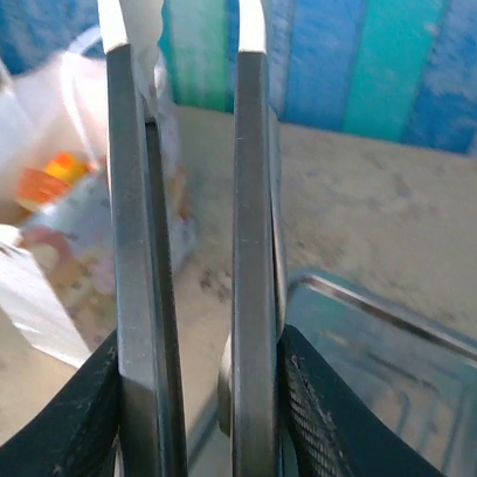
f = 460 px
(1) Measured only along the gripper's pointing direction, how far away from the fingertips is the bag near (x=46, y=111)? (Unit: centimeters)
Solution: 37.2cm
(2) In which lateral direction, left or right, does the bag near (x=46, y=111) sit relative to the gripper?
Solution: left
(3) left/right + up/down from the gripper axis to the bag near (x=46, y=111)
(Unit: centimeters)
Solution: left 15.8cm, down 6.6cm
